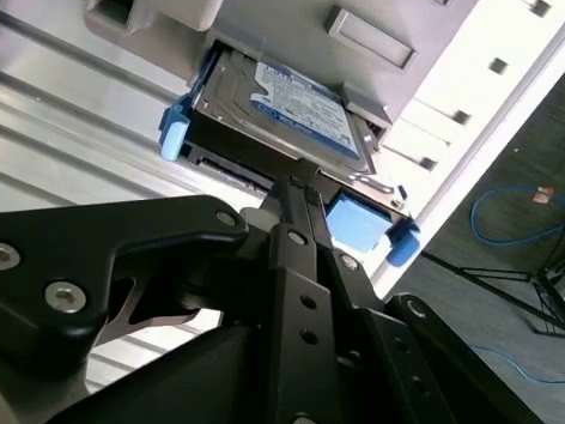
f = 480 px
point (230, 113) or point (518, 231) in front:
Point (230, 113).
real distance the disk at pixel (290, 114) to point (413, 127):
5.8 inches.
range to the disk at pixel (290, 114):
9.1 inches.
